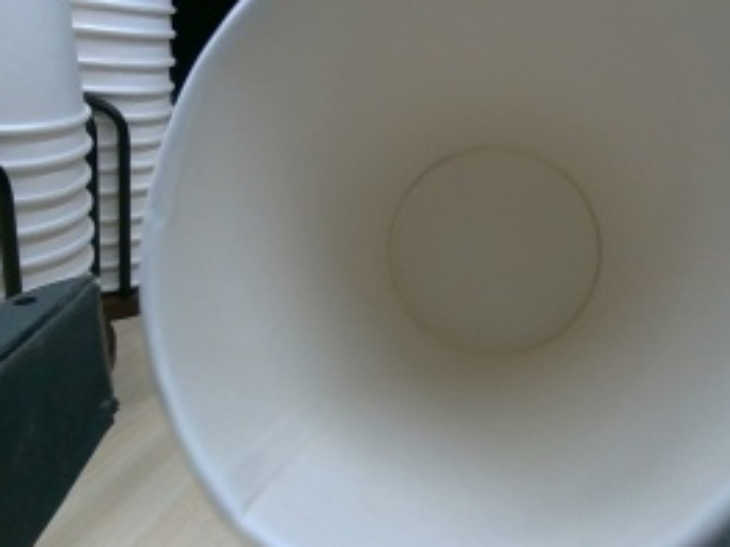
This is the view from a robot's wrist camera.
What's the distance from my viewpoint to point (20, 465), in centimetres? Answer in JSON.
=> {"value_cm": 6.8}
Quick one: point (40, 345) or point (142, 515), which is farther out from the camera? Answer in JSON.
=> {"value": "point (142, 515)"}
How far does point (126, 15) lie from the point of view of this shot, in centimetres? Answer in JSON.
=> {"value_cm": 29.9}
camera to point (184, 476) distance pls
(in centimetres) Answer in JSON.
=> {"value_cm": 25.8}
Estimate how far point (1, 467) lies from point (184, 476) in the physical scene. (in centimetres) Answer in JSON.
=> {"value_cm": 20.7}
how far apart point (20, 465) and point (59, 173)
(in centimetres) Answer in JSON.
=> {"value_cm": 21.0}
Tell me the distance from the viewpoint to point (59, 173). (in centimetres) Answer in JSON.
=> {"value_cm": 24.7}
